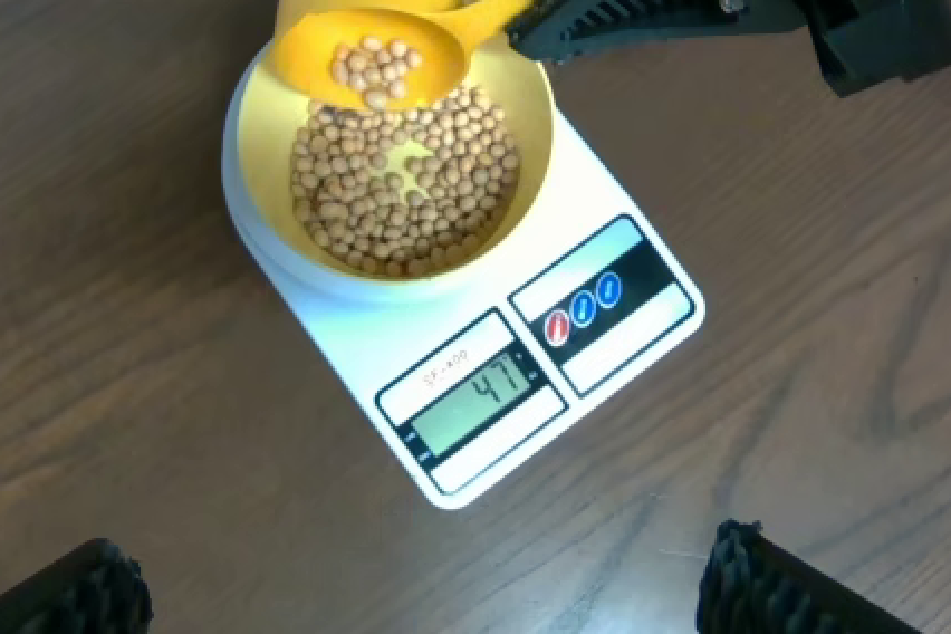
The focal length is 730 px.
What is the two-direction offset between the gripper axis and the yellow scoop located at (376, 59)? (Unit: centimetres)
1.5 cm to the left; 4.6 cm up

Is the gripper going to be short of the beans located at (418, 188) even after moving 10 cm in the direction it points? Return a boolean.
True

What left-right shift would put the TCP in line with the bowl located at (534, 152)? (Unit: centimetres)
4.4 cm to the right

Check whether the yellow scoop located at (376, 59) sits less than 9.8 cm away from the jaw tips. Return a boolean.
False

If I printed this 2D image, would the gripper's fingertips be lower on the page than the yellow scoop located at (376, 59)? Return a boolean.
True

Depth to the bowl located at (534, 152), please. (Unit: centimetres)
28.3 cm

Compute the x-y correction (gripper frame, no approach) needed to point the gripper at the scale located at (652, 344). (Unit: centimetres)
10.2 cm to the right; 7.8 cm down

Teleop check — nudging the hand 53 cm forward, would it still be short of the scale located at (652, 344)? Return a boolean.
False

